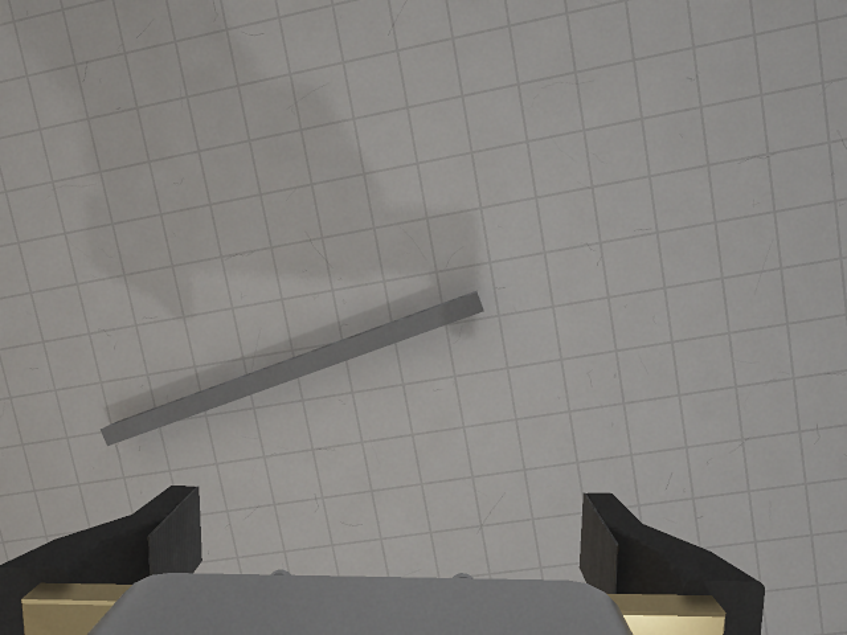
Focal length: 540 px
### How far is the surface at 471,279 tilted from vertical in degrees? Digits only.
90

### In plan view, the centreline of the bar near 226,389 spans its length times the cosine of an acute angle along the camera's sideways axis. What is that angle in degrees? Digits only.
20

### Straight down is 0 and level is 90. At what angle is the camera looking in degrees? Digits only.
8

